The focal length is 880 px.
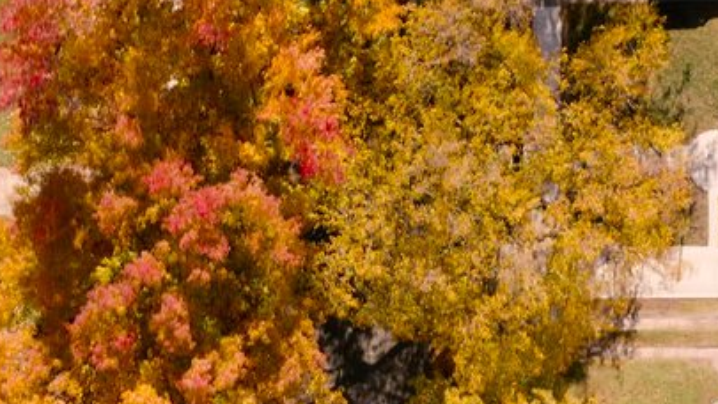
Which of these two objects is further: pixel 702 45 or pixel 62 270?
pixel 702 45

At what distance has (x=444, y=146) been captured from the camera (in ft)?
93.7

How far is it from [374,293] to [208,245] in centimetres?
651

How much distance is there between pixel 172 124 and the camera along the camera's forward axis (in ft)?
86.6

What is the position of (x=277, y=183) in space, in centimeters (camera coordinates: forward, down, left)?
(2858, -61, 267)

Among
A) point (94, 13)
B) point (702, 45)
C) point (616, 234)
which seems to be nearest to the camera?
point (94, 13)

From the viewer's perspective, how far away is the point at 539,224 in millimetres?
30500

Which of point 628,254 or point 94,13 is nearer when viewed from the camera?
point 94,13

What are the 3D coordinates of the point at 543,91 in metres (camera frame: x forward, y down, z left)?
(30.24, -3.80, -6.32)

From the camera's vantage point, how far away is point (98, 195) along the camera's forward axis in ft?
87.1

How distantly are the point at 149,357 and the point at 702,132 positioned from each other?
2341 centimetres

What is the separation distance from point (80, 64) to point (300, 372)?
460 inches

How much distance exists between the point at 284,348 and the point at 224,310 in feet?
7.42

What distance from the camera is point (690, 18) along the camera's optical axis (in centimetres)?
3589

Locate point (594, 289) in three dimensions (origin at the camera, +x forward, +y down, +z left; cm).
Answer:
(3260, 326, -874)

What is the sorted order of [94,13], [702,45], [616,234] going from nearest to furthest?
[94,13], [616,234], [702,45]

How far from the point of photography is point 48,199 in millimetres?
27220

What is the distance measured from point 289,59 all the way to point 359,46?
14.4 ft

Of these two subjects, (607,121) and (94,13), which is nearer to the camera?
(94,13)

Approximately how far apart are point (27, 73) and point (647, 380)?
2604 cm

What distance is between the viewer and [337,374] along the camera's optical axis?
35554 millimetres

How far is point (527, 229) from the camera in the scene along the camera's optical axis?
28.8 meters

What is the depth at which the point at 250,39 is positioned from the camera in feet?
86.6
